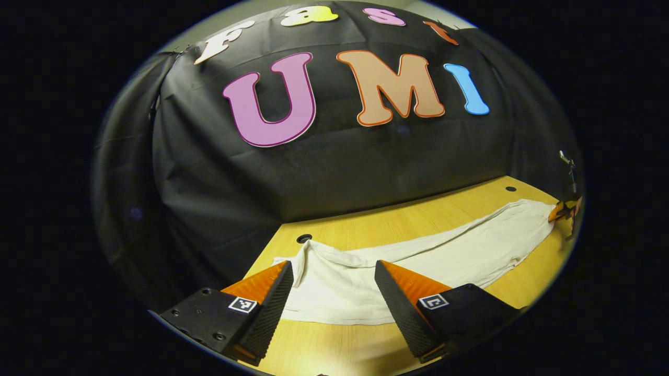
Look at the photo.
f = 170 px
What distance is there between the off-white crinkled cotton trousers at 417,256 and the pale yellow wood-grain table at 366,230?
20.9 centimeters
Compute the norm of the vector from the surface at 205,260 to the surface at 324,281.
58.2 centimeters
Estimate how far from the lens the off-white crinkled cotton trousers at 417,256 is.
30.3 centimeters
